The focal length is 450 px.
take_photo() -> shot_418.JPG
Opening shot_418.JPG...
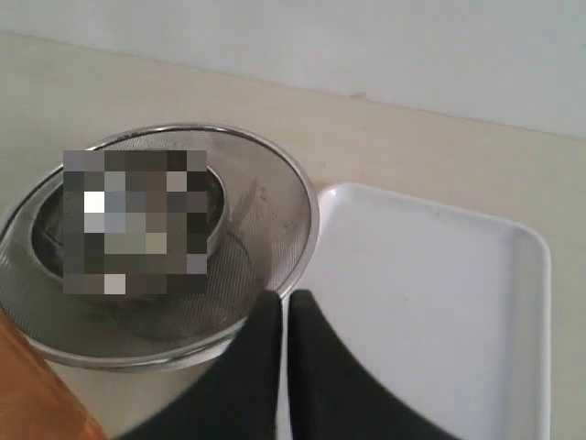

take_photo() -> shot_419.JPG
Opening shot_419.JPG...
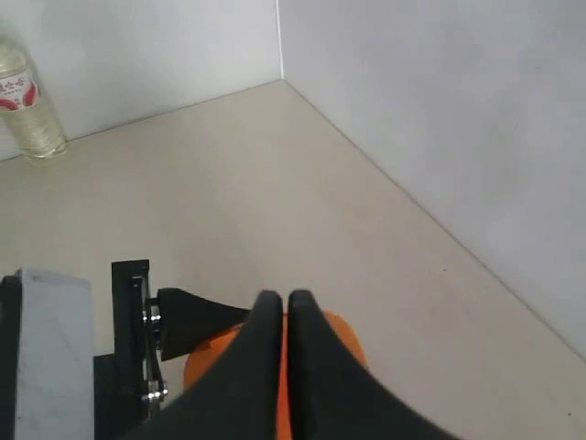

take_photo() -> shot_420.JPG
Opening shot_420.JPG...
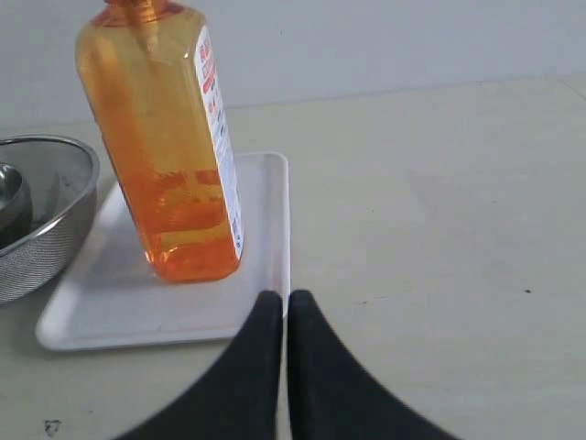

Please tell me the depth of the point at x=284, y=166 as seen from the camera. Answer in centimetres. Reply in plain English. The distance from the camera to the point at x=284, y=166 is 49.9 centimetres.
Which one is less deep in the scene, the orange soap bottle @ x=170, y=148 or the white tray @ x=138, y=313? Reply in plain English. Between the orange soap bottle @ x=170, y=148 and the white tray @ x=138, y=313, the lens is nearest to the orange soap bottle.
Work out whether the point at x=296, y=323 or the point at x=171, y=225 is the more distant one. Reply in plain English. Out of the point at x=296, y=323 and the point at x=171, y=225, the one further from the camera is the point at x=171, y=225.
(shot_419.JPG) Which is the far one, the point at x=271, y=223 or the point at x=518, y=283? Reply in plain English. As for the point at x=271, y=223 and the point at x=518, y=283, the farther away is the point at x=271, y=223.
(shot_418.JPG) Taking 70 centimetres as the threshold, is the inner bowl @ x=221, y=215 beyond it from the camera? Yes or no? no
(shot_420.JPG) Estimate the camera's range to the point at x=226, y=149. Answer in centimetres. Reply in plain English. The range from the camera to the point at x=226, y=149 is 35.4 centimetres.
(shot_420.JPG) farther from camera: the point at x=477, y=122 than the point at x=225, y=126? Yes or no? yes
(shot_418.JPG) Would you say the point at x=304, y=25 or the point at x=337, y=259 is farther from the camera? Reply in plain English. Between the point at x=337, y=259 and the point at x=304, y=25, the one that lies farther from the camera is the point at x=304, y=25.
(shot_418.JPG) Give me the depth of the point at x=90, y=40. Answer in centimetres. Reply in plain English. Measured from the camera, the point at x=90, y=40 is 65.4 centimetres away.
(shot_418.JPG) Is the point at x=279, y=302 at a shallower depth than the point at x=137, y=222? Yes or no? yes
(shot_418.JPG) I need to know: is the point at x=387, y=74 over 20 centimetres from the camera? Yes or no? yes
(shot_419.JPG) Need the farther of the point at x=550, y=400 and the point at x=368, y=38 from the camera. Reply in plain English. Measured from the camera, the farther of the point at x=550, y=400 and the point at x=368, y=38 is the point at x=368, y=38.
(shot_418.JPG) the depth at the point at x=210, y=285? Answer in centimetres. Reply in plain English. The point at x=210, y=285 has a depth from the camera of 35.1 centimetres.
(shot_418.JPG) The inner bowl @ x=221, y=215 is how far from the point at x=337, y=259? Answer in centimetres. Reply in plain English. The inner bowl @ x=221, y=215 lies at a distance from the point at x=337, y=259 of about 10.9 centimetres.
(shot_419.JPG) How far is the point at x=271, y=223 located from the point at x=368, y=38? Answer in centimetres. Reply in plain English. The estimated distance from the point at x=368, y=38 to the point at x=271, y=223 is 24.8 centimetres.
